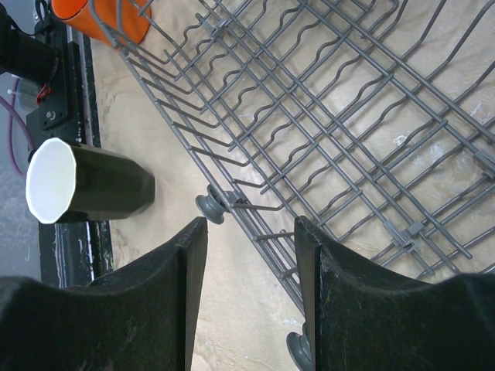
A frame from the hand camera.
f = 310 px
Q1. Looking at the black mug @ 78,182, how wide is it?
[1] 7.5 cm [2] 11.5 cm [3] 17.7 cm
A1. [1] 7.5 cm

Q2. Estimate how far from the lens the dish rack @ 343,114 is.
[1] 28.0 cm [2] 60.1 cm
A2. [1] 28.0 cm

